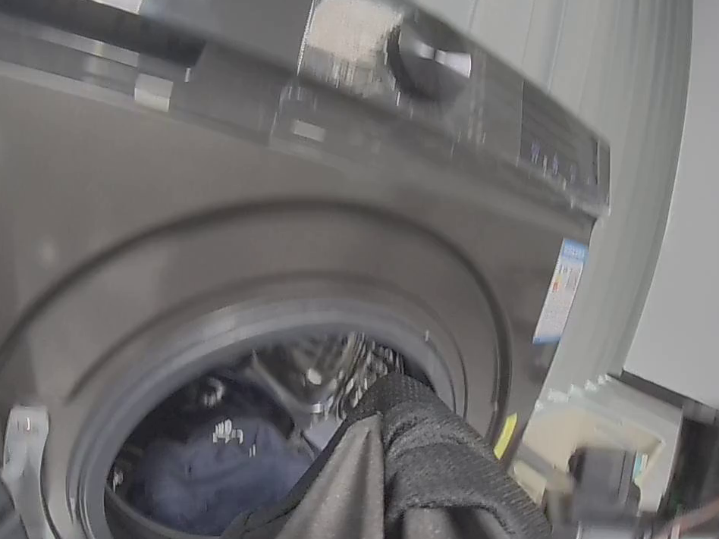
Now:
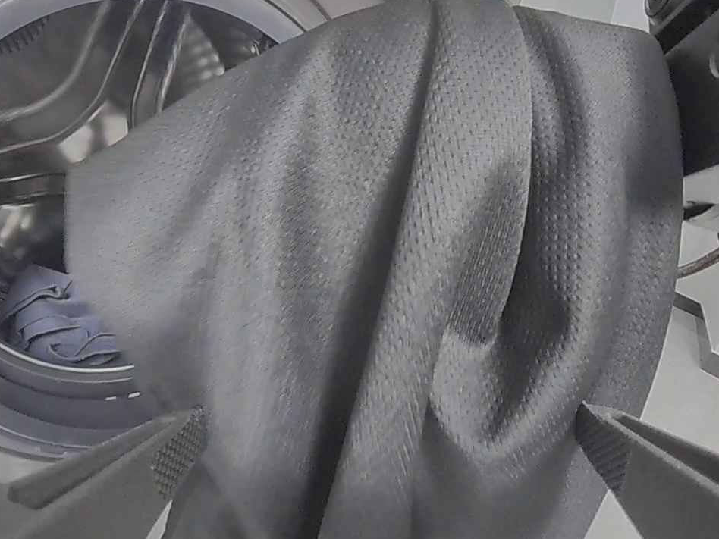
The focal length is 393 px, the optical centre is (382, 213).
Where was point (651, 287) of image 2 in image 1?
moved
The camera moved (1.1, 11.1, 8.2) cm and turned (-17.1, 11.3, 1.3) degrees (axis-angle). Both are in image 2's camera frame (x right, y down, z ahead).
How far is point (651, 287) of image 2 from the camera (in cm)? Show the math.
Match in image 1: it moved, so can't triangulate
Depth by eye ≈ 8.5 cm
